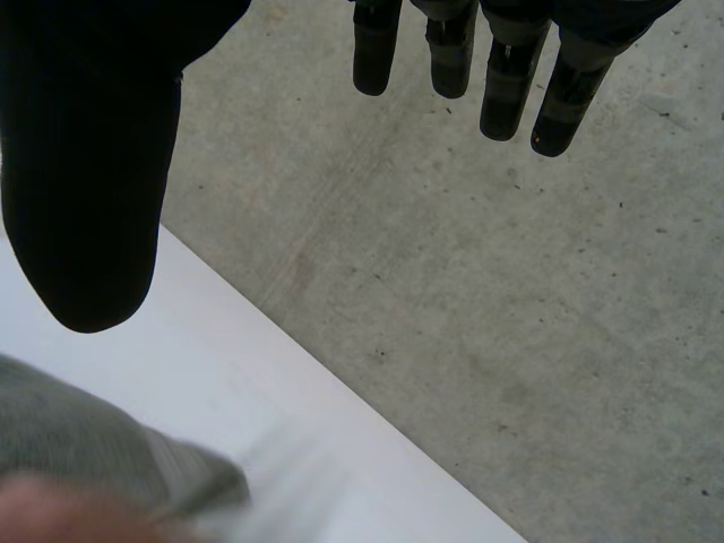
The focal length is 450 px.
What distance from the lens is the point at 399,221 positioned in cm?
66.8

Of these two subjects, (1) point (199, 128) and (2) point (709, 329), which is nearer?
(2) point (709, 329)

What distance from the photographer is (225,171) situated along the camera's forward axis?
75.5 centimetres

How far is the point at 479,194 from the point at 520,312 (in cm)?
17.7

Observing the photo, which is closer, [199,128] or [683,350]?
[683,350]

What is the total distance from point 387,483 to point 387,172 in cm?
42.9

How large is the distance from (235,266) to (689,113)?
0.680 meters

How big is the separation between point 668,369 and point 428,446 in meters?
0.339

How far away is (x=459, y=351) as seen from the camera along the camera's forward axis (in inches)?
25.54

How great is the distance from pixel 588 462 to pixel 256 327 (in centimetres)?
50.8

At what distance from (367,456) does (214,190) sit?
19.43 inches

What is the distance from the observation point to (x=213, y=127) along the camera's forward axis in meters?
0.760

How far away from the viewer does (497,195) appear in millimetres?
624

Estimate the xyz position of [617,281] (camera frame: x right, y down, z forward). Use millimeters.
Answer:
(341, 18, 582)

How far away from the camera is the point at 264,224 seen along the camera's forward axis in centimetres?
73.7

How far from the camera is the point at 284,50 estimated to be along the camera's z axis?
2.337 ft

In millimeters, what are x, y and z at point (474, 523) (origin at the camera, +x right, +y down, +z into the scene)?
(156, 341, 590)

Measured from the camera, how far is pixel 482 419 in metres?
0.643

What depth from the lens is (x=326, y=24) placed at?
68.9 centimetres

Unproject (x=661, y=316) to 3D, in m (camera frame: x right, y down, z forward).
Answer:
(0.390, 0.062, 0.568)
